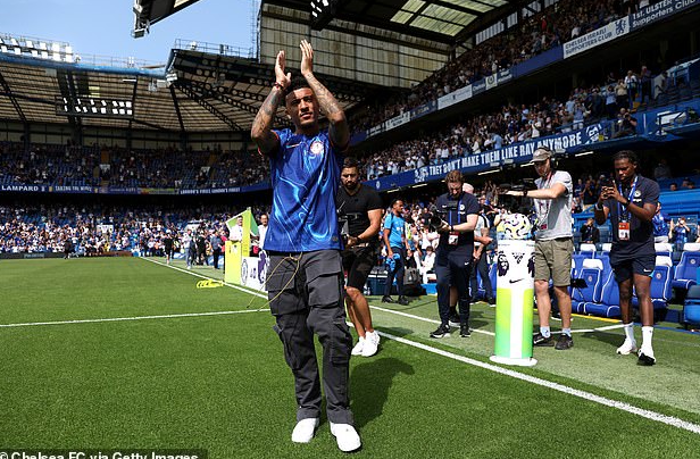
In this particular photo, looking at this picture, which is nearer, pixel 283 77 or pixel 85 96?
pixel 283 77

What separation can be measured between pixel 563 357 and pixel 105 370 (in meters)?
4.47

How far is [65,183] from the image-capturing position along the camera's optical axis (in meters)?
49.3

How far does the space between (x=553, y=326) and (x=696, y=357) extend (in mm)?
2129

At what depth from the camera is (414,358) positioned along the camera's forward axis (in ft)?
15.9

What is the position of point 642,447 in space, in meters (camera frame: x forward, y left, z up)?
(2.66, -1.63, -1.21)

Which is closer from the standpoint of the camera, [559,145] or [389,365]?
[389,365]

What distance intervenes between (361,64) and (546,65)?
1811cm

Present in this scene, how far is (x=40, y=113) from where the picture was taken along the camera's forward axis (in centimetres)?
4835

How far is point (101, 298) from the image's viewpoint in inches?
397

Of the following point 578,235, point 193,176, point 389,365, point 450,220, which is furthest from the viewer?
point 193,176

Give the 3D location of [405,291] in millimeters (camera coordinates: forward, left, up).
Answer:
(11247, -1293, -1451)

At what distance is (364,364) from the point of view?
469 cm

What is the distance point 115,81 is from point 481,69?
30081 mm

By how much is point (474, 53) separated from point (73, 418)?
110 ft

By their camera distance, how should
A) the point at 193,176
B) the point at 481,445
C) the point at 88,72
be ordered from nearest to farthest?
the point at 481,445 → the point at 88,72 → the point at 193,176

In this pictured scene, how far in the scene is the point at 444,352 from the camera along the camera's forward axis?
5.07 metres

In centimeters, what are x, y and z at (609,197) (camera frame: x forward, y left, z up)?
(482, -261, 33)

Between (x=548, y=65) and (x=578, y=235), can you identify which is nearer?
(x=578, y=235)

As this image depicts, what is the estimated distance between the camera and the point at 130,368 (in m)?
4.35

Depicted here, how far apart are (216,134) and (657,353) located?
188 ft

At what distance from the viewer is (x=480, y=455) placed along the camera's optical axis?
101 inches

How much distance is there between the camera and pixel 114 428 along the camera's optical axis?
291cm
